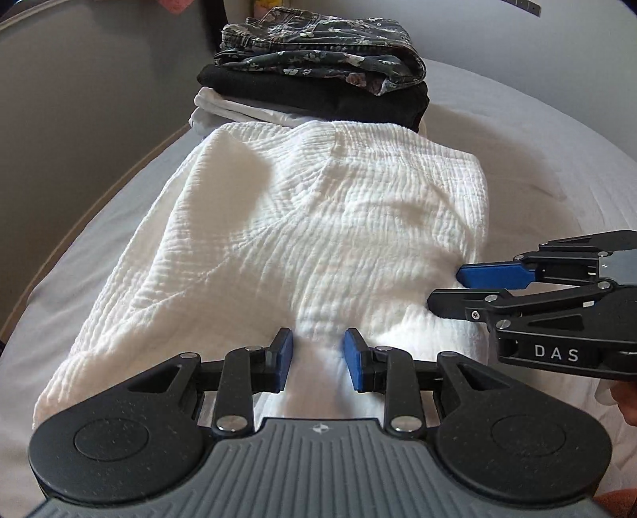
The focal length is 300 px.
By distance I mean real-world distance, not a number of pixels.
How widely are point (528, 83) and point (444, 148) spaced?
2.01 meters

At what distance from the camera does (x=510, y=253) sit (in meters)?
0.28

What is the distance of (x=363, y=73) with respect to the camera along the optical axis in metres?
0.24

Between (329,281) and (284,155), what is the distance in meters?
0.13

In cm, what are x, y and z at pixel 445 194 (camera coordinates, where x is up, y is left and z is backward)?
(5.7, -9.9, -21.6)

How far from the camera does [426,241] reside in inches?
7.29

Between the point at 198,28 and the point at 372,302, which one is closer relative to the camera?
the point at 372,302

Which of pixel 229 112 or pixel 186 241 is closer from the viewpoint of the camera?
pixel 186 241

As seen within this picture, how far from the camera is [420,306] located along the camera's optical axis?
0.530 ft

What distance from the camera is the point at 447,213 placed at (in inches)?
7.87

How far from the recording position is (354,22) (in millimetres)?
303

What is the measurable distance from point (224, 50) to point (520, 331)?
38.8 cm

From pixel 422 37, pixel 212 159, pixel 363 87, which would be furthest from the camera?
pixel 422 37

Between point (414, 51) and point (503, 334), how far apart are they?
272 mm

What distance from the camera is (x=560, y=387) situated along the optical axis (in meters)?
0.18

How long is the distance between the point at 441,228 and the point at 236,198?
0.474ft

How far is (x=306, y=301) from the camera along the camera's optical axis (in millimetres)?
157

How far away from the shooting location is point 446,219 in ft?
0.65

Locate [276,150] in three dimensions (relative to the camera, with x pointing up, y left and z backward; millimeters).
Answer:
(100, 38, -241)

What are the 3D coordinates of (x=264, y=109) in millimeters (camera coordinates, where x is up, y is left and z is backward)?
(166, 59, -281)

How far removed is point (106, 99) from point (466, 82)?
1319 millimetres

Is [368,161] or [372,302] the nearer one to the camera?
[372,302]

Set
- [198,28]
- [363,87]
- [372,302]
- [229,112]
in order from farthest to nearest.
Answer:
[198,28]
[229,112]
[363,87]
[372,302]
